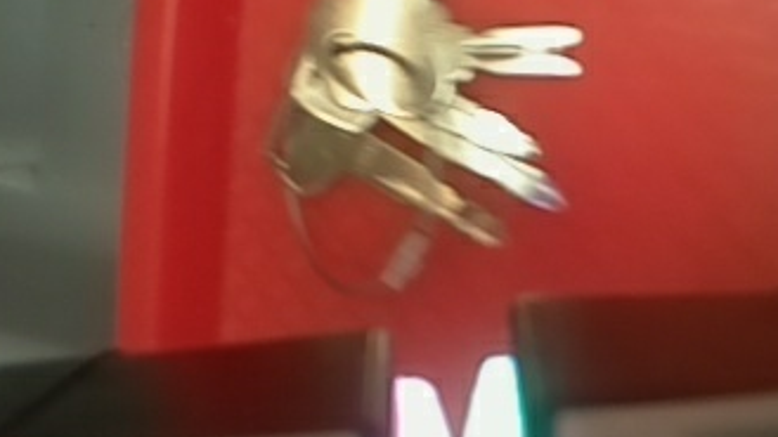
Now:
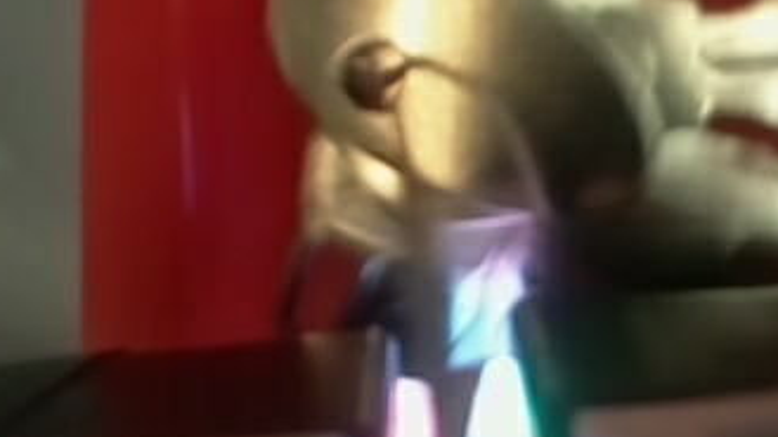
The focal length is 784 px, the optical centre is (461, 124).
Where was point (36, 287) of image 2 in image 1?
[76, 211]
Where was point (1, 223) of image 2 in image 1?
[53, 169]
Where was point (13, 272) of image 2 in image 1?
[60, 202]
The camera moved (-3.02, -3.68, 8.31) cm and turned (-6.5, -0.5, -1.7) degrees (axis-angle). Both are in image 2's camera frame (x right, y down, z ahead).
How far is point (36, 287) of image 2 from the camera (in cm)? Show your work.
Same point in image 1: (76, 211)
Lens distortion: too large to triangulate
Estimated depth ≈ 15.4 cm
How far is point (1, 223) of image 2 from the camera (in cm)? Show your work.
Same point in image 1: (53, 169)
Lens distortion: too large to triangulate
Estimated depth ≈ 15.4 cm
